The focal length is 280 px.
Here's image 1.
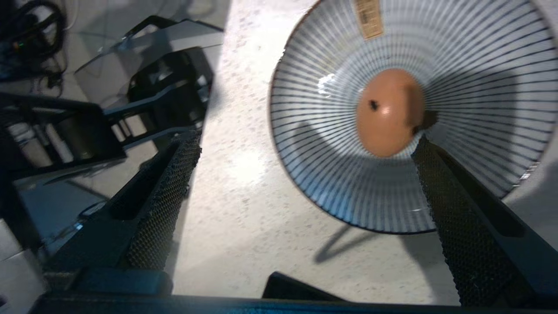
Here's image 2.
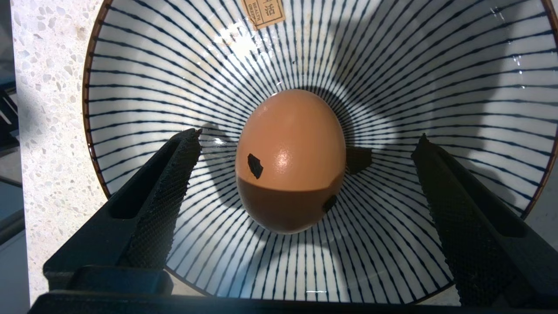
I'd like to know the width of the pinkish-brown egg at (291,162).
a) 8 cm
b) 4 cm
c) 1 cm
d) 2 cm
b
